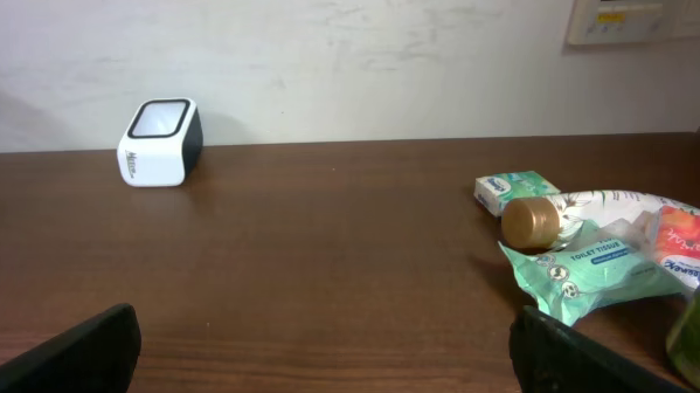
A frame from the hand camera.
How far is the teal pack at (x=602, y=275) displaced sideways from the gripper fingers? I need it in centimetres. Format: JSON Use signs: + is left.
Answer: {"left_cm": -20.9}
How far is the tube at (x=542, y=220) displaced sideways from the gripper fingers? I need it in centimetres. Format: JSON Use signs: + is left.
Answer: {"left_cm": -19.5}
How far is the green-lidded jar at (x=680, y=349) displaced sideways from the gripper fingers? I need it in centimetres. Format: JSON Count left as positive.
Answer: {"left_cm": -24.0}
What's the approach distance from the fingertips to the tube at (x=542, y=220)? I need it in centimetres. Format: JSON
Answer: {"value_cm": 22.2}
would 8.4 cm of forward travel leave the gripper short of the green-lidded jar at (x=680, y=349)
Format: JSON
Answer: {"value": true}
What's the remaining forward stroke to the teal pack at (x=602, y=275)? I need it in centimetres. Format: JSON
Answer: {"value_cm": 15.8}
